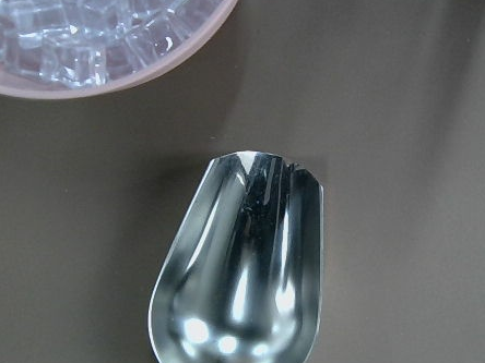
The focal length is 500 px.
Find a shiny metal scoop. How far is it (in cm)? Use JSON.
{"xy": [234, 315], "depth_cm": 30.1}
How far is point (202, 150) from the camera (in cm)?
31.9
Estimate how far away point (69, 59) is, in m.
0.244
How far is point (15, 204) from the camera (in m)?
0.321
